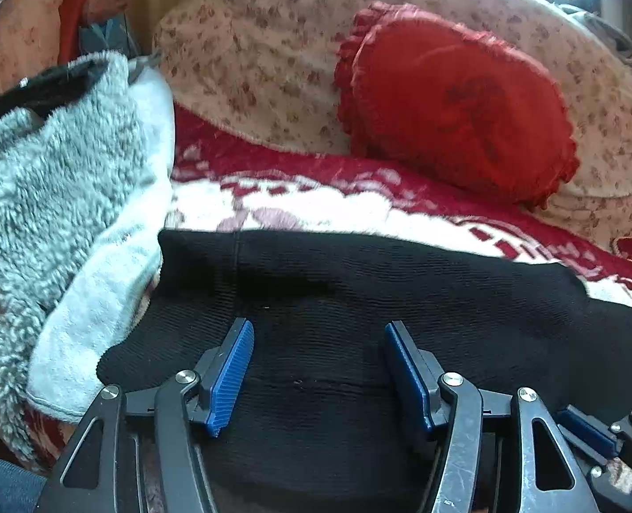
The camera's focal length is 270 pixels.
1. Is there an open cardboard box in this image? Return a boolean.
False
